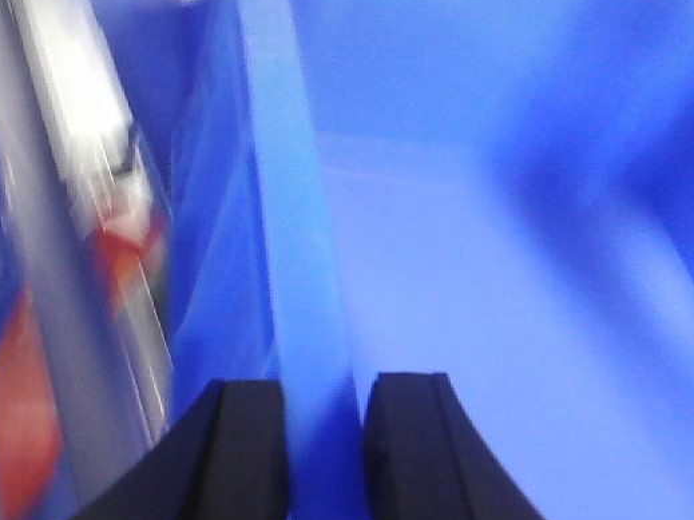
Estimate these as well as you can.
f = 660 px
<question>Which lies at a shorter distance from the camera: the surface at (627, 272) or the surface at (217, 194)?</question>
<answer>surface at (217, 194)</answer>
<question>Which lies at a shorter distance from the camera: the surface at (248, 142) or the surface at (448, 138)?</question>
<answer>surface at (248, 142)</answer>
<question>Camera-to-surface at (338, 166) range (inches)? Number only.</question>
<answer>14.8</answer>
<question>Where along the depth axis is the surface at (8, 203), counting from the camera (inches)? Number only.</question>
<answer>15.8</answer>
